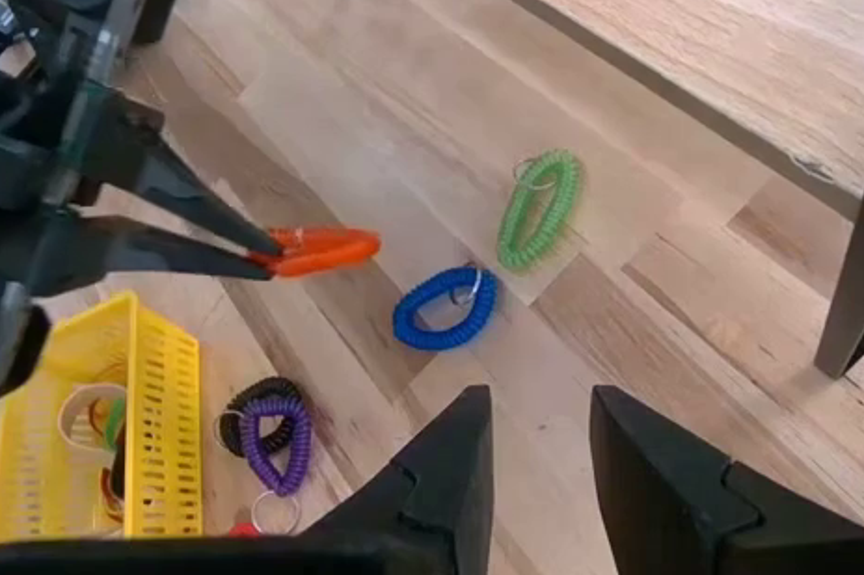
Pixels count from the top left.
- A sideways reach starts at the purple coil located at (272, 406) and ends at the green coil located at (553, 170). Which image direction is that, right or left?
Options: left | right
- right
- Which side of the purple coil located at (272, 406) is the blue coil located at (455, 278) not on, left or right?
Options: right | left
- left
